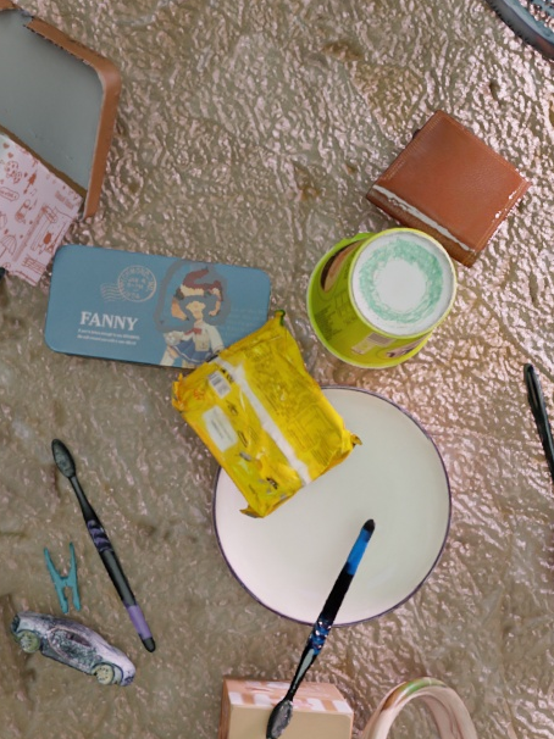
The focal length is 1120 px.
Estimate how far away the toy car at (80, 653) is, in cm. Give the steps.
Opposite edges: (12, 619), (135, 672)
Real span ≈ 10.4 cm
Span in pixels = sqrt((135 - 12)^2 + (672 - 619)^2) = 134 px
Distance from the camera = focal length * real span / span in pixels = 1120 * 10.4 / 134 = 86.9 cm
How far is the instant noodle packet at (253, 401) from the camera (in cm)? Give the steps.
Opposite edges: (220, 351), (307, 485)
Real span ≈ 12.0 cm
Span in pixels = sqrt((307 - 220)^2 + (485 - 351)^2) = 160 px
Distance from the camera = focal length * real span / span in pixels = 1120 * 12.0 / 160 = 84.0 cm
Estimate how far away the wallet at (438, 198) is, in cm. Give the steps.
Opposite edges: (402, 151), (502, 223)
Real span ≈ 9.8 cm
Span in pixels = sqrt((502 - 402)^2 + (223 - 151)^2) = 123 px
Distance from the camera = focal length * real span / span in pixels = 1120 * 9.8 / 123 = 89.2 cm
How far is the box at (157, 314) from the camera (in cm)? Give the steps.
Opposite edges: (47, 294), (266, 321)
Real span ≈ 17.2 cm
Span in pixels = sqrt((266 - 47)^2 + (321 - 294)^2) = 221 px
Distance from the camera = focal length * real span / span in pixels = 1120 * 17.2 / 221 = 87.2 cm
